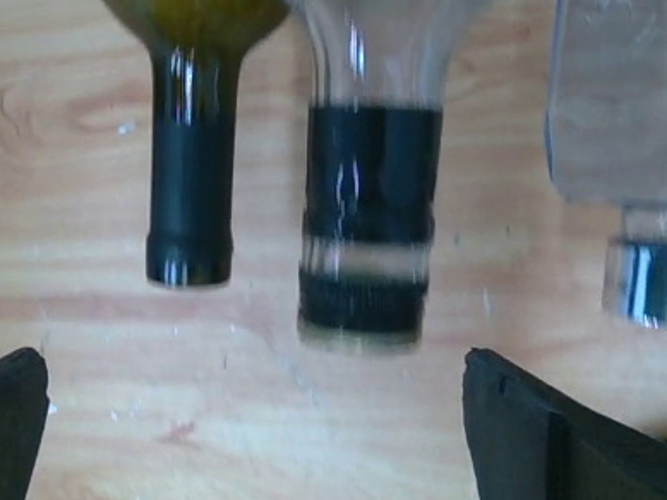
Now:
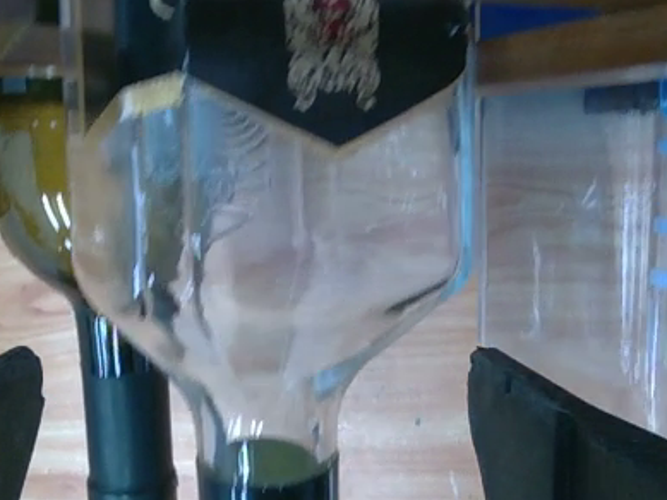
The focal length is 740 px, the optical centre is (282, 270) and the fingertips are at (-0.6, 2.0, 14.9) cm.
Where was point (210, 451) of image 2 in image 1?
[320, 85]
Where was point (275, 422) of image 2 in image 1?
[389, 55]
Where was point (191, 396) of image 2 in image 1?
[318, 26]
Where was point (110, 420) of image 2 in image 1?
[178, 164]
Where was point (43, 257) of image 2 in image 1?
[136, 2]
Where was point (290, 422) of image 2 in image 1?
[403, 57]
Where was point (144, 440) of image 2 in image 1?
[208, 193]
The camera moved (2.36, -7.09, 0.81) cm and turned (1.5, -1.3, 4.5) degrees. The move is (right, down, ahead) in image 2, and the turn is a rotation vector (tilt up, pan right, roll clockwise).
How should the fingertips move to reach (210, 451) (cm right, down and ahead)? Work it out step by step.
In image 1: (320, 85)
Lens distortion: small
Without the rotation = (320, 85) rotated by (-1.5, 1.3, -4.5) degrees = (323, 102)
Shift in y = 102 - 451 = -349 px
Pixels from centre = 102 - 270 = -168 px
Depth = (focal length * move down - pixels from centre * move ahead) / shift = (740 * (-7.09) - (-168) * 0.81) / (-349) = (-5246.6 - (-136.08)) / (-349) = -5110.52 / (-349) = 14.6 cm
Right of the camera = (x - centre x) * depth / focal length = (210 - 282) * 14.6 / 740 = -1.4 cm
Down from the camera = (y - centre y) * depth / focal length = (451 - 270) * 14.6 / 740 = 3.6 cm
From the fingertips = (right, down, depth) - fingertips = (-1.4, 3.6, 14.6) - (-0.6, 2.0, 14.9) = (-0.8, 1.6, -0.3) cm
Is that point where the fingertips would close? yes
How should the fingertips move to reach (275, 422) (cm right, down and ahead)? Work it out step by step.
In image 1: (389, 55)
Lens distortion: small
Without the rotation = (389, 55) rotated by (-1.5, 1.3, -4.5) degrees = (389, 67)
Shift in y = 67 - 422 = -355 px
Pixels from centre = 67 - 270 = -203 px
Depth = (focal length * move down - pixels from centre * move ahead) / shift = (740 * (-7.09) - (-203) * 0.81) / (-355) = (-5246.6 - (-164.43)) / (-355) = -5082.17 / (-355) = 14.3 cm
Right of the camera = (x - centre x) * depth / focal length = (275 - 282) * 14.3 / 740 = -0.1 cm
Down from the camera = (y - centre y) * depth / focal length = (422 - 270) * 14.3 / 740 = 2.9 cm
From the fingertips = (right, down, depth) - fingertips = (-0.1, 2.9, 14.3) - (-0.6, 2.0, 14.9) = (0.5, 0.9, -0.6) cm
Is that point where the fingertips would close? yes
